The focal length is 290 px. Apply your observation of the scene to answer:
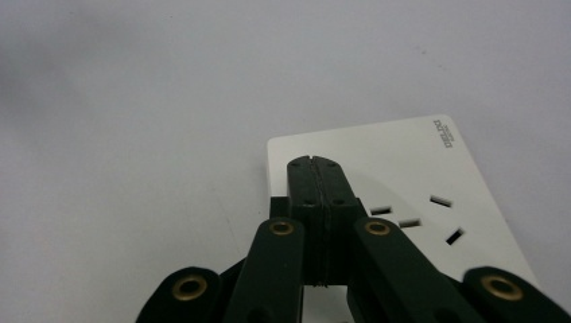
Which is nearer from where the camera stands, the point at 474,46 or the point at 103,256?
the point at 103,256

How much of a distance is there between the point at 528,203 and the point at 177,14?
26.4 cm

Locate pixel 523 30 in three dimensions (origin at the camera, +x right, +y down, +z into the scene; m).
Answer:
(0.155, -0.085, 0.189)

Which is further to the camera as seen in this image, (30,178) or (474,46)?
(474,46)

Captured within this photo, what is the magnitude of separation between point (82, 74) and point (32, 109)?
0.039m

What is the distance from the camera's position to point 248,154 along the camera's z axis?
0.159 metres

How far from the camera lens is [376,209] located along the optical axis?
0.368 ft

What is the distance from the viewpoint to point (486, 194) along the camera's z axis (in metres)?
0.111

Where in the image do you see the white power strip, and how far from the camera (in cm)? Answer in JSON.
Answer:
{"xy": [404, 175], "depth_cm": 11.8}

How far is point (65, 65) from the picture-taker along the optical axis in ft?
0.707

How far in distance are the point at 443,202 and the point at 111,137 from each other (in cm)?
17.9

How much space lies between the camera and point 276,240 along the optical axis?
0.067m

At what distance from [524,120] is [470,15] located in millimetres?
93

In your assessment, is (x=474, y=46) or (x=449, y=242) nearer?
(x=449, y=242)

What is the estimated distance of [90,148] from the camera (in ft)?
0.564

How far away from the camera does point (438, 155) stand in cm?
12.1

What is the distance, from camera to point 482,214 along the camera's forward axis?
0.351 feet

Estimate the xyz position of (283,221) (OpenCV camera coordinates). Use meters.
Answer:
(0.000, 0.015, 0.073)
